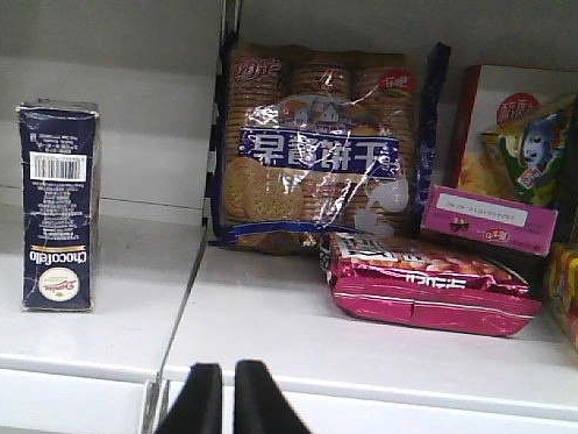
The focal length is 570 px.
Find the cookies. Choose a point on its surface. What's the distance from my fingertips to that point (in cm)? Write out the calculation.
Where the fingertips would meet: at (225, 403), depth ≈ 12.0 cm
Cookies: at (59, 208), depth ≈ 33.4 cm
Forward = object depth - fingertip depth = 33.4 - 12.0 = 21.4 cm
Right of the fingertips ≈ -9.6 cm
Down from the fingertips ≈ -6.0 cm
Total distance = √(forward² + right² + down²) = √(21.4² + (-9.6)² + (-6.0)²) = 24.2 cm
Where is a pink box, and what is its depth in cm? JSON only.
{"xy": [493, 215], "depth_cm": 41.2}
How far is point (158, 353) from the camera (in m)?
0.322
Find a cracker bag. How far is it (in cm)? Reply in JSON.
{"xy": [320, 151], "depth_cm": 50.5}
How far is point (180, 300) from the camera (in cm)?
40.2
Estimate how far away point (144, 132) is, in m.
0.597
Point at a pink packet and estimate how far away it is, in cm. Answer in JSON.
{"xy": [425, 285], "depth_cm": 35.8}
